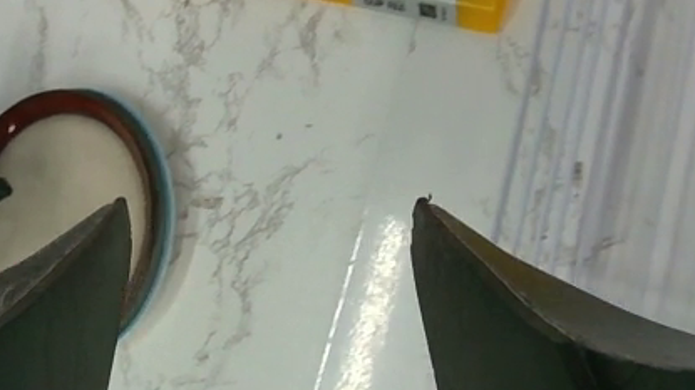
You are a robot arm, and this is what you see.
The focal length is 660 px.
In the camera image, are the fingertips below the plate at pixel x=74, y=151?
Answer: Yep.
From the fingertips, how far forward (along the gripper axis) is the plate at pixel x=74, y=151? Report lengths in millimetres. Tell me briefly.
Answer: About 242 millimetres.
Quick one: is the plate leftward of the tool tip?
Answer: Yep
